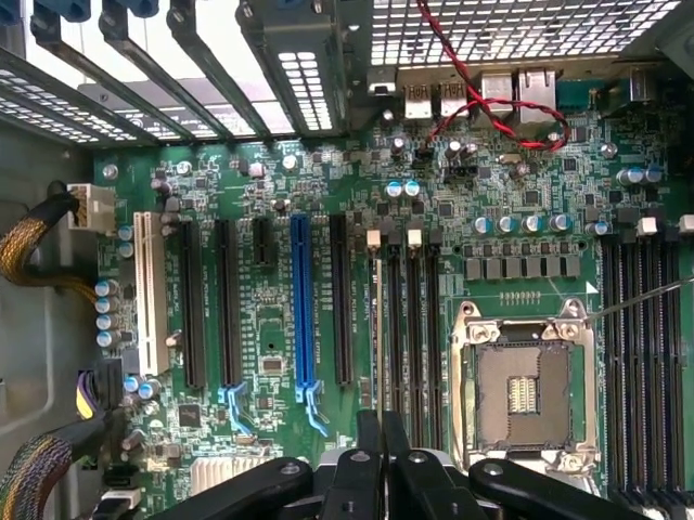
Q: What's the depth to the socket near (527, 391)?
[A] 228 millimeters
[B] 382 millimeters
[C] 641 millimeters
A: A
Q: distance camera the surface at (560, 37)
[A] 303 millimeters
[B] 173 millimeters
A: B
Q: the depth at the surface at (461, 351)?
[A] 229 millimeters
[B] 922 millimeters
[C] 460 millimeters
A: A
